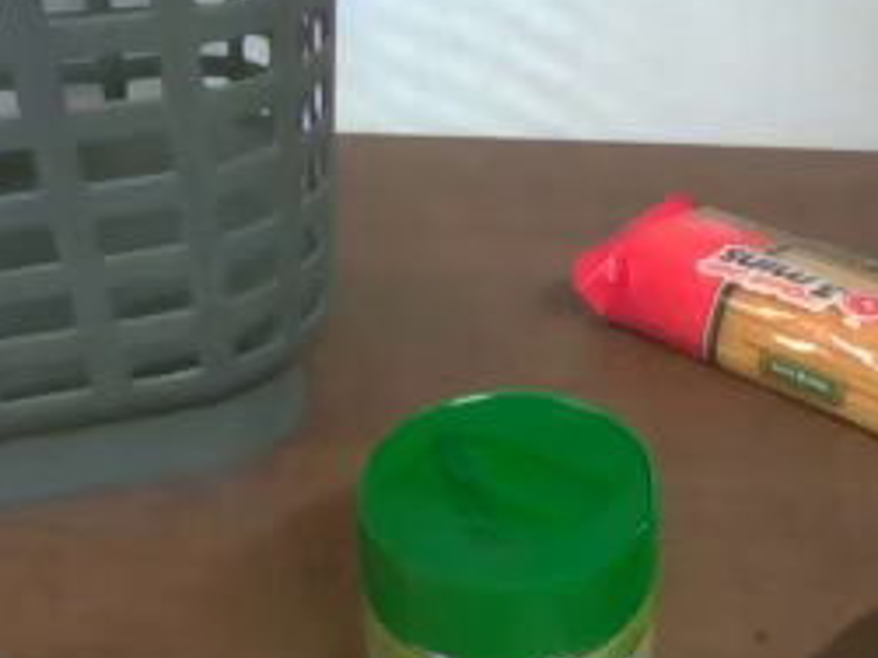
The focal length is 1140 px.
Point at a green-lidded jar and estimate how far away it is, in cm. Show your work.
Position in the image: (512, 477)
Opposite edges: (369, 614), (652, 614)
Span in the image = 652 - 369 = 283 px
Real span ≈ 6.1 cm
Depth = focal length · real span / span in the image = 1140 · 6.1 / 283 = 24.6 cm
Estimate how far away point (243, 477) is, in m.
0.374
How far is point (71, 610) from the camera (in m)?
0.321
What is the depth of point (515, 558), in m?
0.229
